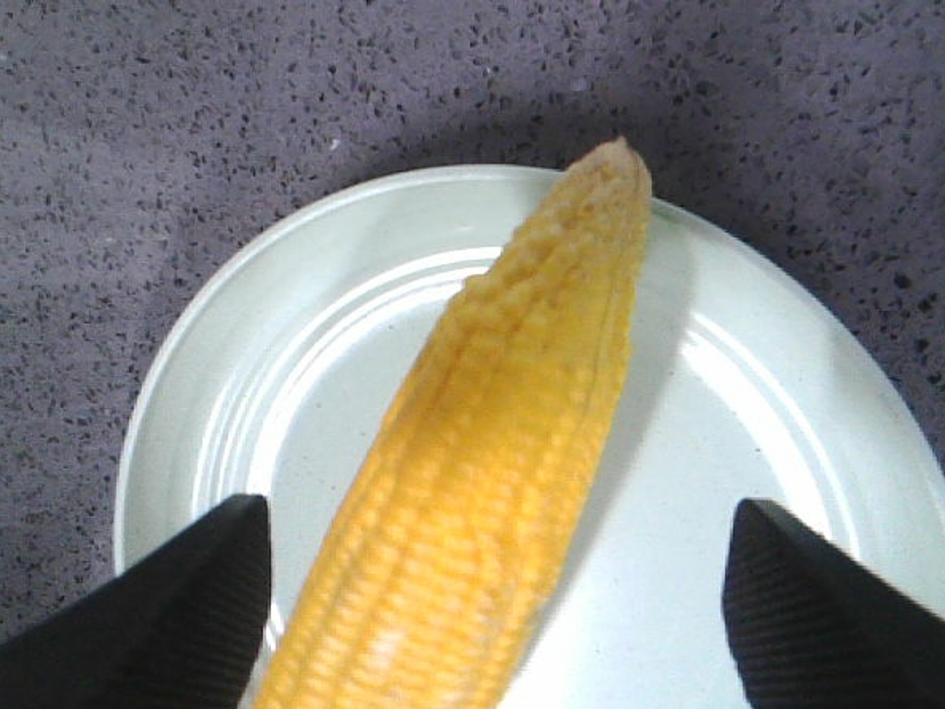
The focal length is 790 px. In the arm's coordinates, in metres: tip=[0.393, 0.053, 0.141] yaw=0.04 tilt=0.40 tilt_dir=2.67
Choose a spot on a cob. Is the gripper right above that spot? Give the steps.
Cob: pixel (432, 577)
Going straight down, the gripper lands at: (523, 534)
Error right in the image ~ -0.013 m
Error up in the image ~ -0.007 m
Image right, in the arm's axes = (cos(yaw), sin(yaw)) = (cos(0.04), sin(0.04)) = (0.999, 0.040)
Image up, in the arm's axes = (-sin(yaw), cos(yaw)) = (-0.040, 0.999)
Move = error right * image right + error up * image up = -0.013 * (0.999, 0.040) + (-0.007) * (-0.040, 0.999) = (-0.013, -0.008) m
Goal = tip + move = (0.393, 0.053) + (-0.013, -0.008) = (0.380, 0.045) m
Distance to move = sqrt((-0.013)**2 + (-0.008)**2) = 0.015 m
Lined up (within 0.02 m)? 0.015 < 0.02, so yes
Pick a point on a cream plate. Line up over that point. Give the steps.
Cream plate: pixel (754, 399)
Going straight down, the gripper lands at: (523, 534)
Error right in the image ~ 0.033 m
Error up in the image ~ 0.015 m
Image right, in the arm's axes = (cos(yaw), sin(yaw)) = (cos(0.04), sin(0.04)) = (0.999, 0.040)
Image up, in the arm's axes = (-sin(yaw), cos(yaw)) = (-0.040, 0.999)
Move = error right * image right + error up * image up = 0.033 * (0.999, 0.040) + 0.015 * (-0.040, 0.999) = (0.032, 0.016) m
Goal = tip + move = (0.393, 0.053) + (0.032, 0.016) = (0.425, 0.069) m
Distance to move = sqrt(0.032**2 + 0.016**2) = 0.036 m
Lined up to begin with (within 0.02 m)? 0.036 >= 0.02, so no
